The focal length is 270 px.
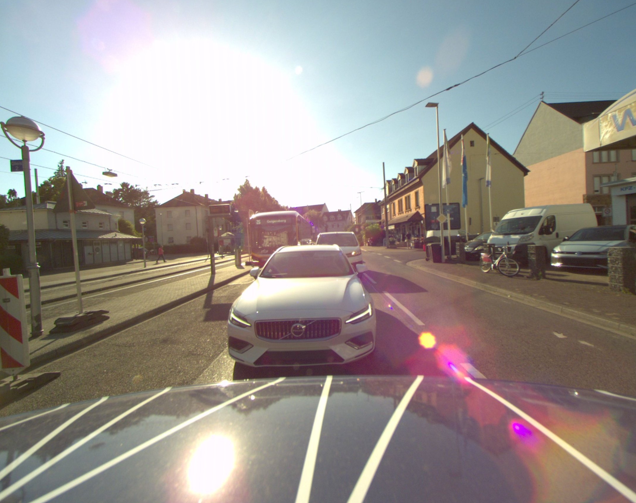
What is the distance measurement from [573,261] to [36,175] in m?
47.5

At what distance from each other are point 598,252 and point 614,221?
13.5 m

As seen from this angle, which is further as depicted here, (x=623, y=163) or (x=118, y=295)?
(x=623, y=163)

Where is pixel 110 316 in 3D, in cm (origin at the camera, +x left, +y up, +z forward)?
(479, -151, 652)

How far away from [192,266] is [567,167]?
4127 centimetres

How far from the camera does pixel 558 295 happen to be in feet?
21.2

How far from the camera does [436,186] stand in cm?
2797

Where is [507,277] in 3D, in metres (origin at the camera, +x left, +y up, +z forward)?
(-6.61, -0.90, 9.10)

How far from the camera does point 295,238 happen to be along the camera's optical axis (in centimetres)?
1574

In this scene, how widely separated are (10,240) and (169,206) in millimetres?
40124

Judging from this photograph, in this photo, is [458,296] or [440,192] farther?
[440,192]

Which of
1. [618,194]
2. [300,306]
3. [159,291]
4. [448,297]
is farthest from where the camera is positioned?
[618,194]

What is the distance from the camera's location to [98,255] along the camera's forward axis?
91.7ft

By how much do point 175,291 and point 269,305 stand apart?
24.5 feet

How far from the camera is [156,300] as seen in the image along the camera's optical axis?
818 cm

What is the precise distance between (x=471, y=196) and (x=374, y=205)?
48.8 meters

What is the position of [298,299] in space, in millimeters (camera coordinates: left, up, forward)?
(243, -609, 3473)

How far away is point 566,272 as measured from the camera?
29.3ft

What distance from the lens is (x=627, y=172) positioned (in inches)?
1075

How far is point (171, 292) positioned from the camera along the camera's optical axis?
30.7 feet

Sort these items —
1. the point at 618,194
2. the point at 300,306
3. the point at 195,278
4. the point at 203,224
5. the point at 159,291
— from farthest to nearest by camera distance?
the point at 203,224 → the point at 618,194 → the point at 195,278 → the point at 159,291 → the point at 300,306

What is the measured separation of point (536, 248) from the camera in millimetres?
9743

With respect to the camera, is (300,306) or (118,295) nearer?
(300,306)
